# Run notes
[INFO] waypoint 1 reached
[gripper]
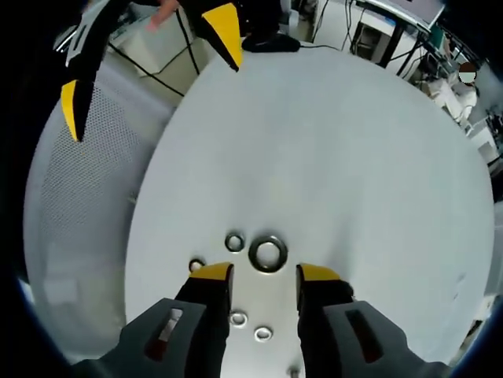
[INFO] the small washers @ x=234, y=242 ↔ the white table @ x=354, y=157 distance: 152 millimeters
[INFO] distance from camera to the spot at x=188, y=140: 179 millimeters
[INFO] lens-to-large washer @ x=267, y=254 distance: 141 millimeters
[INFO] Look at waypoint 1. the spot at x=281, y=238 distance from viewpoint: 144 millimeters
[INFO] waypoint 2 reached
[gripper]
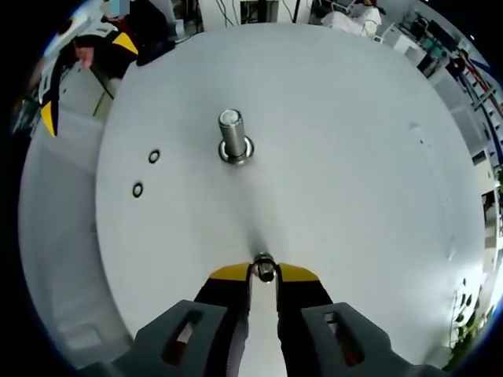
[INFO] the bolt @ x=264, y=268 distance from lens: 118 millimeters
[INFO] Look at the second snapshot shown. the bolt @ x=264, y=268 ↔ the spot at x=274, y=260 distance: 34 millimeters
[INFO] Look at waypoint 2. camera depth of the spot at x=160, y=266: 147 millimeters
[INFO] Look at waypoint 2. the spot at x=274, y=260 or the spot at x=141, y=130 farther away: The spot at x=141, y=130
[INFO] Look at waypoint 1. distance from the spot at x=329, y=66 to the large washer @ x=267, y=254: 300 millimeters
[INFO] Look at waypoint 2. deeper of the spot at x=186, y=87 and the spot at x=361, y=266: The spot at x=186, y=87
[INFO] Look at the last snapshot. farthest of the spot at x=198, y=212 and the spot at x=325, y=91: The spot at x=325, y=91
